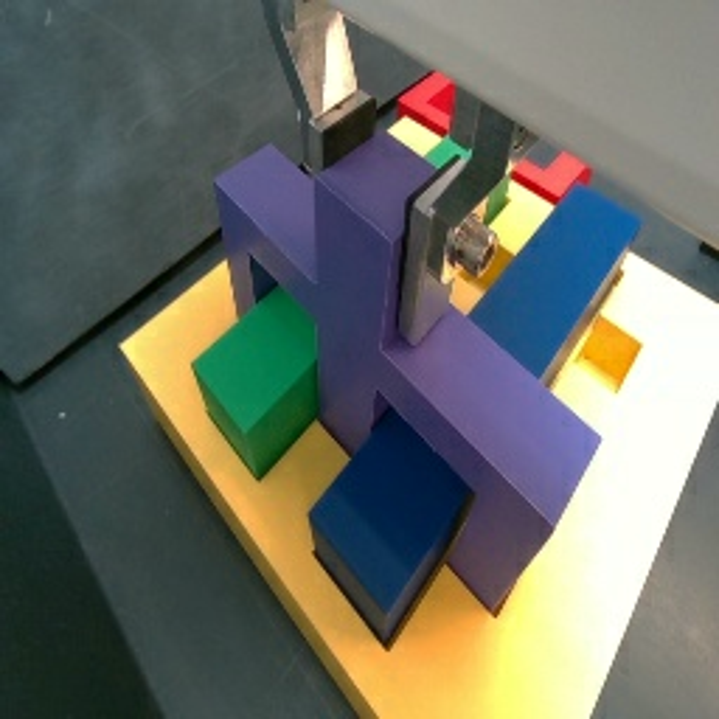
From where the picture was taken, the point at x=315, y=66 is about 12.3 centimetres away.
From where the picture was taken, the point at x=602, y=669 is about 15.0 centimetres away.
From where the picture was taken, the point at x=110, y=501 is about 24.3 centimetres away.
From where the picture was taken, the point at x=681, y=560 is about 22.0 centimetres away.
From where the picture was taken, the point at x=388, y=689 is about 14.9 centimetres away.
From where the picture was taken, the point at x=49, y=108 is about 28.3 centimetres away.
